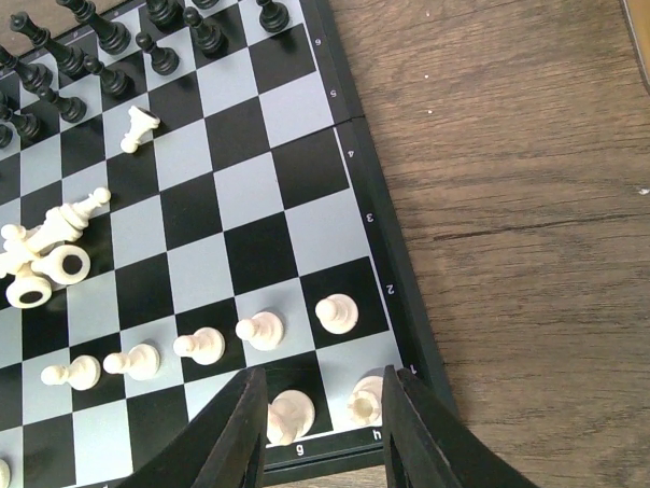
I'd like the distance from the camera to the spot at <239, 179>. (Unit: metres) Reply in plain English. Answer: The z-distance from the camera to the spot at <239, 179> is 0.20 m.
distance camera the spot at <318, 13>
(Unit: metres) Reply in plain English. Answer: The spot at <318, 13> sits 0.21 m from the camera.
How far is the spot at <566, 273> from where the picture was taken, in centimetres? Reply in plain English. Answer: Along the camera's viewing axis, the spot at <566, 273> is 17 cm out.
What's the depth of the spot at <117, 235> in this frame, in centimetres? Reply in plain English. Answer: The spot at <117, 235> has a depth from the camera of 21 cm.
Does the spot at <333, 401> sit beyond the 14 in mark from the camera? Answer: No.
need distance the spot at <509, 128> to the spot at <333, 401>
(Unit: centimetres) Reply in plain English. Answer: The spot at <333, 401> lies at a distance from the spot at <509, 128> of about 14 cm.
